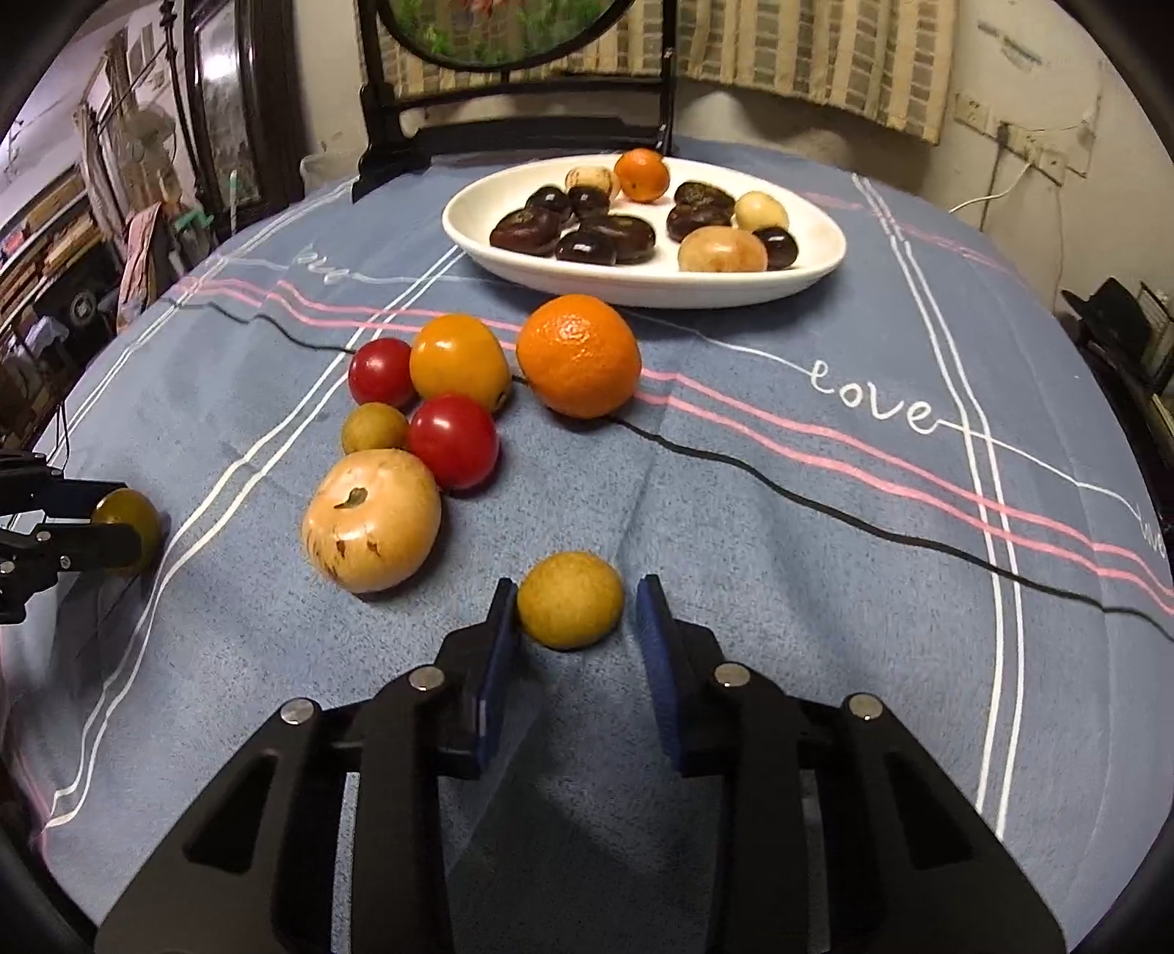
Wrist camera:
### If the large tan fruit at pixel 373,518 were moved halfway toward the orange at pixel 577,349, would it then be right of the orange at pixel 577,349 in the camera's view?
no

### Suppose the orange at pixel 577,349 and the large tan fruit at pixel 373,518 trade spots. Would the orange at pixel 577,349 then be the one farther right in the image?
no

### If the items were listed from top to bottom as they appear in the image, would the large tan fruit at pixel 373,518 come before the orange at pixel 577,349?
no

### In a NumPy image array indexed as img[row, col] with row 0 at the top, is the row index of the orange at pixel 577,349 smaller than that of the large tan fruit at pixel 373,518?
yes

